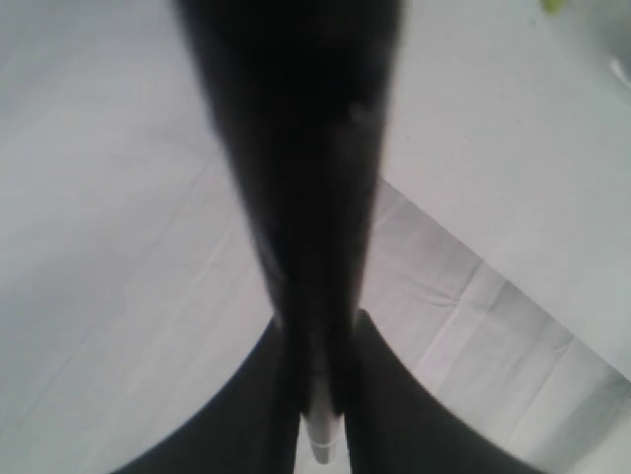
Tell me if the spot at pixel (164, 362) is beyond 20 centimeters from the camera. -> yep
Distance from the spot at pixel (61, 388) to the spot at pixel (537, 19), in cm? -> about 48.4 centimeters
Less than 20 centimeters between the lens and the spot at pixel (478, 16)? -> yep
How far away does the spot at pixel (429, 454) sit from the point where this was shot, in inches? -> about 2.5 inches
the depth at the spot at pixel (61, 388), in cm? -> about 44.6 centimeters
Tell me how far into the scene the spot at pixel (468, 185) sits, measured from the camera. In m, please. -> about 0.271 meters
